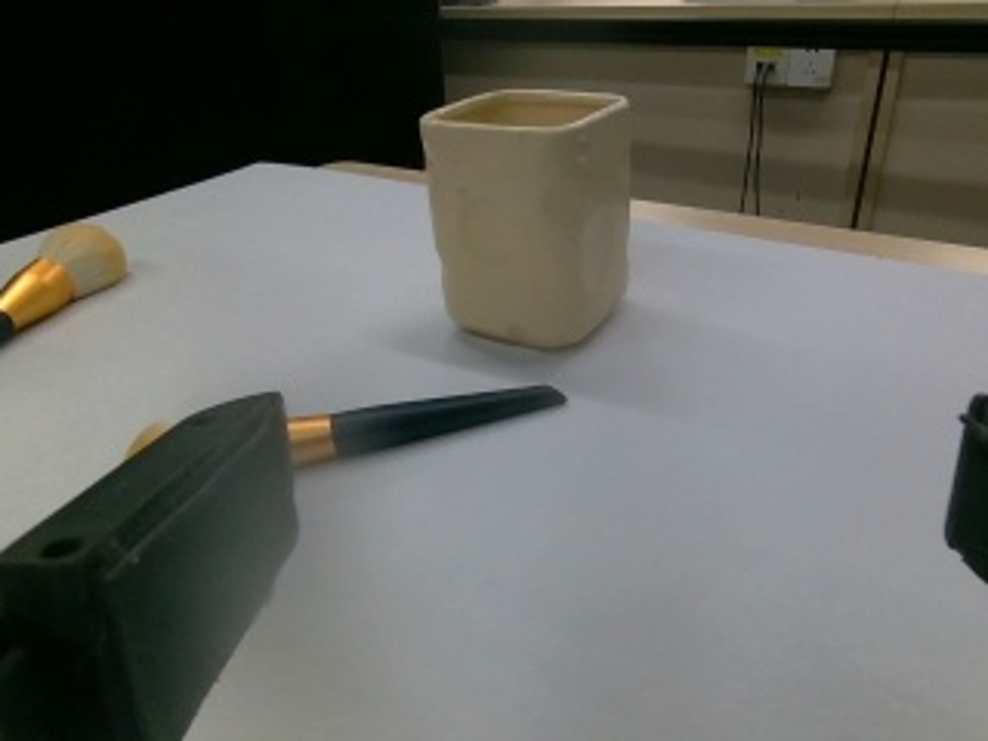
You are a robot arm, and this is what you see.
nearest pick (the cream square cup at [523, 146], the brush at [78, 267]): the cream square cup
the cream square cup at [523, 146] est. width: 10 centimetres
